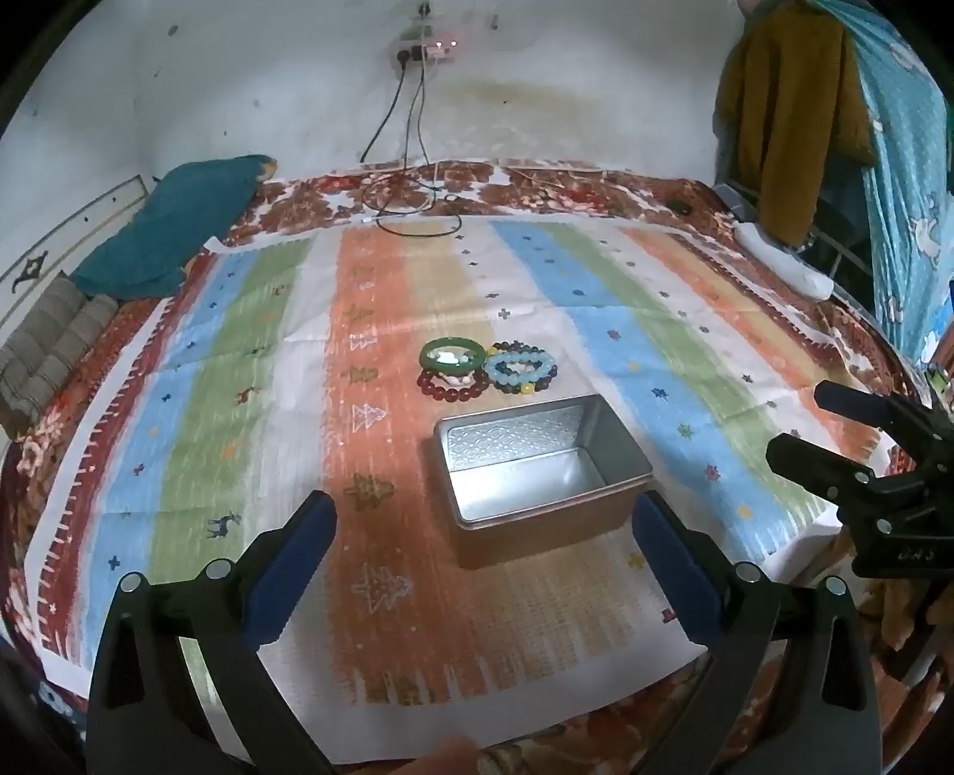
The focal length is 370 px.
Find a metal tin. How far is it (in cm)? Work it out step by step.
Position in the image: (535, 477)
Endpoints: (534, 403), (559, 546)
Size in the image = √((559 - 534)² + (546 - 403)²) = 145 px
Actual size ≈ 11.4 cm
Distance = focal length × actual size / size in the image = 370 × 11.4 / 145 = 29.1 cm
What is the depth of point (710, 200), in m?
0.997
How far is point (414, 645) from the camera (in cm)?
19.9
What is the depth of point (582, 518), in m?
0.241
